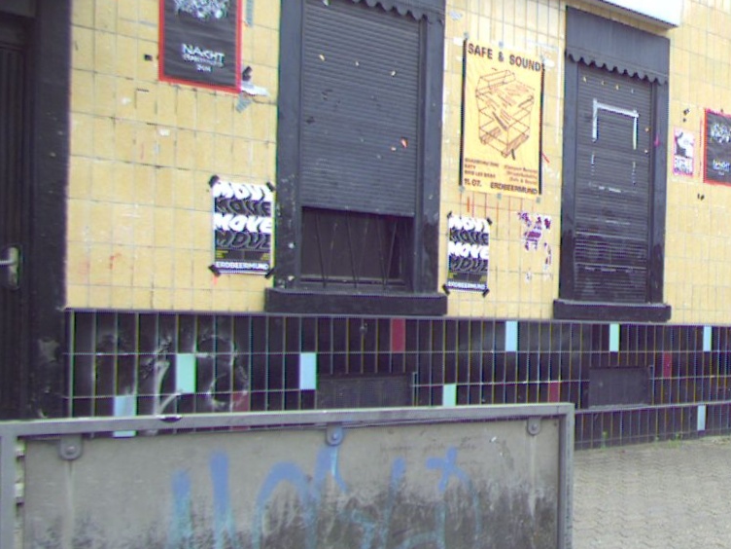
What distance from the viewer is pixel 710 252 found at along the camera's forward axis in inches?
376

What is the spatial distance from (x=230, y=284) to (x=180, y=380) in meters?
0.73

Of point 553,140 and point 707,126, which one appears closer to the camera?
point 553,140

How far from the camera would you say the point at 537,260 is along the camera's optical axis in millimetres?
8345

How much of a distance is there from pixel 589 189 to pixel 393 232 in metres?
2.06

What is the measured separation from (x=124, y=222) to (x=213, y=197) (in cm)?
59

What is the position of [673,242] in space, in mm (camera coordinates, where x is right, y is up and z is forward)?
(3055, 323, 9286)

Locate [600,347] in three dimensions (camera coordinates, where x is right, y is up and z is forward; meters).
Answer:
(2.13, -0.64, 8.59)

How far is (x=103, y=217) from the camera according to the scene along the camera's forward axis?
654 cm

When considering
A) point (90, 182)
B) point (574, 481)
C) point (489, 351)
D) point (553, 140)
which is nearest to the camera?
point (90, 182)

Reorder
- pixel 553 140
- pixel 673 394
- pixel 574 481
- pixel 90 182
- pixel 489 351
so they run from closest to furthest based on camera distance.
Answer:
pixel 90 182 → pixel 574 481 → pixel 489 351 → pixel 553 140 → pixel 673 394

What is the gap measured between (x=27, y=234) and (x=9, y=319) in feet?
1.67

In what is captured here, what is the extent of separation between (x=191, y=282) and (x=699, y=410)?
17.1 feet

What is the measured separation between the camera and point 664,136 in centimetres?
924

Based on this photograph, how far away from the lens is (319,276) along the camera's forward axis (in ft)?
24.3

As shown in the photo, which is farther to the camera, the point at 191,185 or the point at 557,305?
the point at 557,305

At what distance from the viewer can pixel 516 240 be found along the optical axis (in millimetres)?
8207

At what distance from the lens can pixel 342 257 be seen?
7603 millimetres

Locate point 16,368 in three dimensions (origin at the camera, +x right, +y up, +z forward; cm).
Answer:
(-205, -56, 639)

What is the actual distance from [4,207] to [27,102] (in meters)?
0.64

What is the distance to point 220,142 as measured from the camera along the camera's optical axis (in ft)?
22.7

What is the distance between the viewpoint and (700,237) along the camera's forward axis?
947 cm

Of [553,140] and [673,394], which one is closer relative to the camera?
[553,140]
